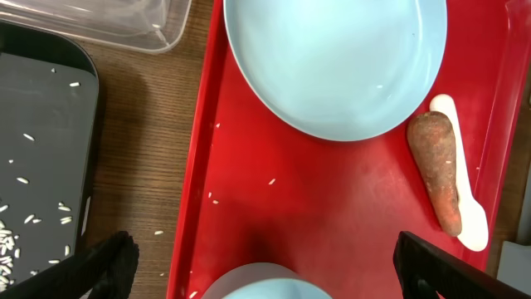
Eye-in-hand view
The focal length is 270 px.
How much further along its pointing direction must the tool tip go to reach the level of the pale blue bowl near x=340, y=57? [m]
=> ~0.159 meters
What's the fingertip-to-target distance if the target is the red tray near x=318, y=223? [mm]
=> ~143 millimeters
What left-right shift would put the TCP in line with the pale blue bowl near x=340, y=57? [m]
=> right: 0.062 meters
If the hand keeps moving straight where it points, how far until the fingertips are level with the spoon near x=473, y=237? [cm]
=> ~12.6 centimeters
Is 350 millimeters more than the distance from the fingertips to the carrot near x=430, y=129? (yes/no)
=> yes
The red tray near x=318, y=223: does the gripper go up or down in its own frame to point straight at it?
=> down
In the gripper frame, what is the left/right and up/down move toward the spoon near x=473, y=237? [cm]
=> right: 20.3 centimeters; down: 11.8 centimeters
